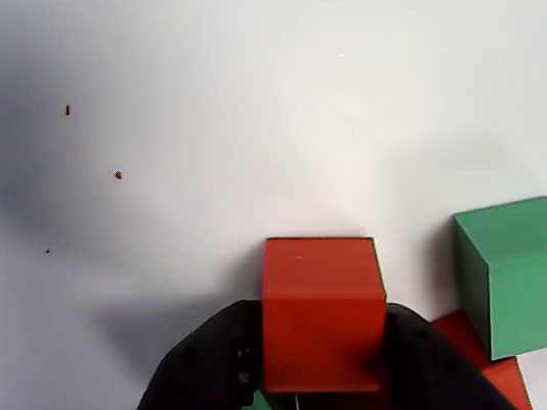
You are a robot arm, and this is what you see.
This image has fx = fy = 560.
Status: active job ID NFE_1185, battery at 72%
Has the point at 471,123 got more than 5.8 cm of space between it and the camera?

yep

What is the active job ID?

The active job ID is NFE_1185.

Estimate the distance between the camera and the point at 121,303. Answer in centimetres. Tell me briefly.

Estimated at 11.8 cm.

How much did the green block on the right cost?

The photo can't tell me what the green block cost.

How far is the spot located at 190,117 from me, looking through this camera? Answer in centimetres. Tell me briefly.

I'd say 10.1 cm.

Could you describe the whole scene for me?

A gripper with dark fingers is positioned around a red block above a pale, whitish surface. A green block and part of another red block are at the lower right, and a bit of green shows beneath the gripper. A few tiny dark specks are scattered on the left side of the surface.

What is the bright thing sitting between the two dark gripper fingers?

A red block

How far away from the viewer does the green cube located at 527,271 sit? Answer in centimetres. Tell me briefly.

Its depth is about 8.9 cm.

